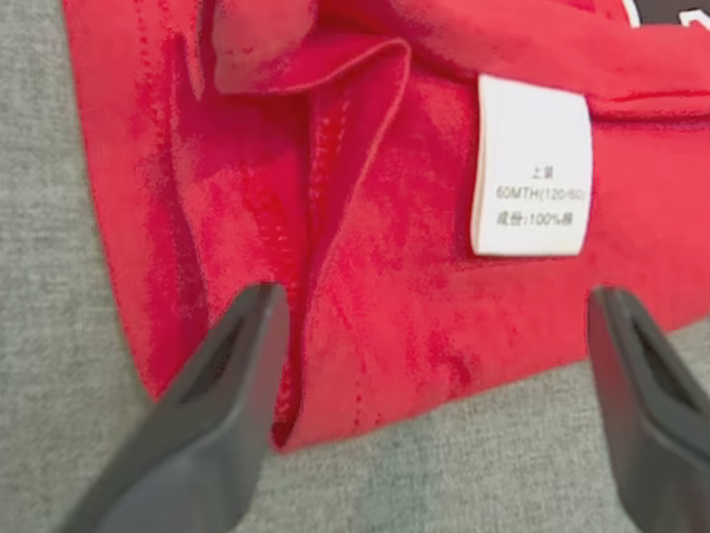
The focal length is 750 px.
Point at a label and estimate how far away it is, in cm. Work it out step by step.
Pixel: (532, 174)
Endpoints: (529, 254), (538, 86)
Size in pixels = sqrt((538 - 529)^2 + (254 - 86)^2) = 168 px
Actual size ≈ 3.2 cm
Depth = focal length * actual size / size in pixels = 750 * 3.2 / 168 = 14.3 cm
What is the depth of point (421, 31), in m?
0.13
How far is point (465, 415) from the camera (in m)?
0.15
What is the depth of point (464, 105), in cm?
13.5
